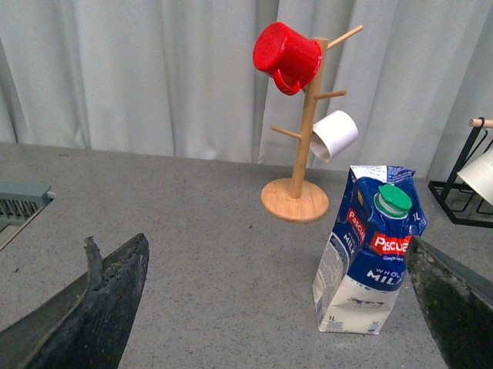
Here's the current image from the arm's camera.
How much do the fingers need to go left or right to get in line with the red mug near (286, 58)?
44 mm to the right
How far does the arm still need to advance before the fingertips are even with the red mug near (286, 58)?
around 353 mm
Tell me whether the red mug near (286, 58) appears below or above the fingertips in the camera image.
above
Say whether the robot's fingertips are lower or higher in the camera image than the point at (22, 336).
higher
